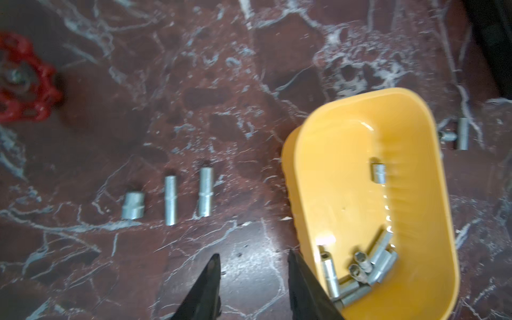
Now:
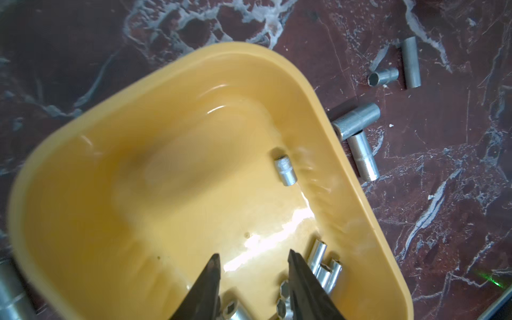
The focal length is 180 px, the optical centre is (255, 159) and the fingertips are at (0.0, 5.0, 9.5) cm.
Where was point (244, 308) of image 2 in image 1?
[332, 260]
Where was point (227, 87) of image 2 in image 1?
[369, 110]
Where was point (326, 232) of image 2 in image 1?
[393, 226]
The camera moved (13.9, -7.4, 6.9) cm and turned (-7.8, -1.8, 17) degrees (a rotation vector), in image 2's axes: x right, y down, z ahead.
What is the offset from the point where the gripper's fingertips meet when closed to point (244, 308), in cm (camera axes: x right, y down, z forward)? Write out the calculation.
Match in image 1: (332, 260)
Lens distortion: small
Without the rotation = (332, 260) rotated by (7.8, 1.8, -17) degrees = (356, 206)
Shift in x = 356 - 244 = 112 px
Pixels from centre = 356 - 255 = 101 px
Depth = (focal length · move right - pixels from centre · move ahead) / shift = (180 · 13.9 - 101 · 6.9) / 112 = (2502 - 696.9) / 112 = 1805.1 / 112 = 16.1 cm
Right of the camera ≈ -1.0 cm
Down from the camera ≈ 12.5 cm
From the fingertips = (right, down, depth) - fingertips = (-1.0, 12.5, 16.1) - (0.0, 5.0, 9.5) = (-1.0, 7.5, 6.6) cm
Between the fingers? no
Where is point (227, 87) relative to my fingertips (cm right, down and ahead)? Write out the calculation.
Match in image 1: (369, 110)
Lens distortion: small
Without the rotation = (369, 110) rotated by (7.8, 1.8, -17) degrees = (360, 46)
Shift in x = 360 - 227 = 133 px
Pixels from centre = 360 - 255 = 105 px
Depth = (focal length · move right - pixels from centre · move ahead) / shift = (180 · 13.9 - 105 · 6.9) / 133 = (2502 - 724.5) / 133 = 1777.5 / 133 = 13.4 cm
Right of the camera ≈ -2.1 cm
Down from the camera ≈ -5.0 cm
From the fingertips = (right, down, depth) - fingertips = (-2.1, -5.0, 13.4) - (0.0, 5.0, 9.5) = (-2.1, -10.0, 3.9) cm
Between the fingers? no
